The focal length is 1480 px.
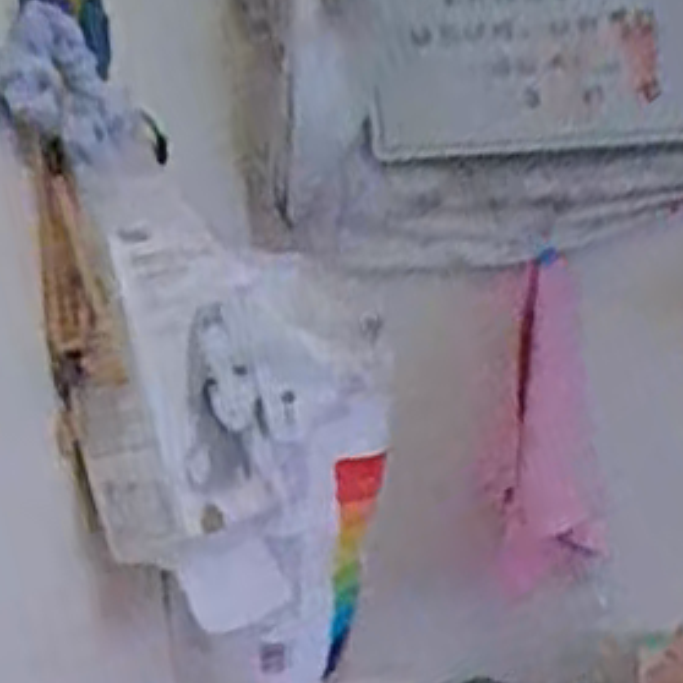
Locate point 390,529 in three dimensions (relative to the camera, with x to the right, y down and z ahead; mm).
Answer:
(59, 228, 1789)

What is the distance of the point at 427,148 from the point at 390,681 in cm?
64.3

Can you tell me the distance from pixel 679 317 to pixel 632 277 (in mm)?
70

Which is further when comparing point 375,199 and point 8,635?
point 375,199

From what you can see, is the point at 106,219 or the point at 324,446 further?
the point at 324,446

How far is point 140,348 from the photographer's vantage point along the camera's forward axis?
123.4 centimetres

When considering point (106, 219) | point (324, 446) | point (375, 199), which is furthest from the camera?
point (375, 199)

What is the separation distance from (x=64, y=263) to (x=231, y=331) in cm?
17.2

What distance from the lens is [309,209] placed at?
1683mm

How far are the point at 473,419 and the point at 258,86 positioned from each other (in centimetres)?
46.3

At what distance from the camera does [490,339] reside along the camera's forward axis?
67.17 inches

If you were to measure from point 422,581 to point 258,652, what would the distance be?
454mm

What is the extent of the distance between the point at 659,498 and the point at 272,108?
634 mm

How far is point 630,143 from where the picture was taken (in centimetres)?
164.0

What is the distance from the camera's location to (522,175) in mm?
1637

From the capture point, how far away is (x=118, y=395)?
1207 mm

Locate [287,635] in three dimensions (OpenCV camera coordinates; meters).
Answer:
(-0.050, 0.268, 1.348)

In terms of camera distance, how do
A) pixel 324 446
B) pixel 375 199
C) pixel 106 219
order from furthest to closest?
pixel 375 199
pixel 324 446
pixel 106 219

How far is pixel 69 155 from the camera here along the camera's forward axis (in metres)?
1.127

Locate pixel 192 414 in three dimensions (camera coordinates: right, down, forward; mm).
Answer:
(-123, 61, 1246)

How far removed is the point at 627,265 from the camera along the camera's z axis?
5.461ft

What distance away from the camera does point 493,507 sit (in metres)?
1.759

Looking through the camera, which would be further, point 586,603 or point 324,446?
point 586,603
